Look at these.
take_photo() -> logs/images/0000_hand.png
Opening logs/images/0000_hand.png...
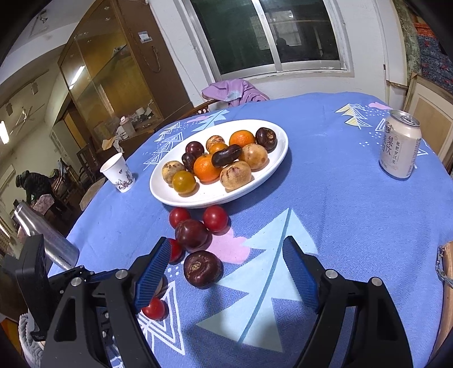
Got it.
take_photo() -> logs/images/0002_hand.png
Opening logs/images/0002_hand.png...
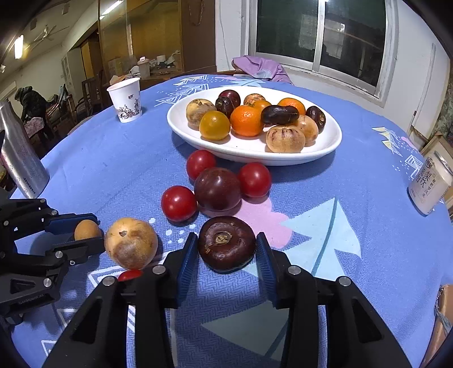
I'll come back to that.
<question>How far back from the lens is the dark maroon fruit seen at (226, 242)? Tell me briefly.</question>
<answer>Around 4.6 inches.</answer>
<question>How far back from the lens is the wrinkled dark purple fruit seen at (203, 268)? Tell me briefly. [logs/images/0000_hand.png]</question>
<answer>Around 6.5 inches.</answer>
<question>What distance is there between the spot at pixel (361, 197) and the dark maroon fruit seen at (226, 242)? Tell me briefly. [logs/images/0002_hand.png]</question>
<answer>Roughly 6.7 inches.</answer>
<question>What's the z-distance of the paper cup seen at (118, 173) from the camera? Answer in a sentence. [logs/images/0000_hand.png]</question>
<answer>That's 14.0 inches.</answer>
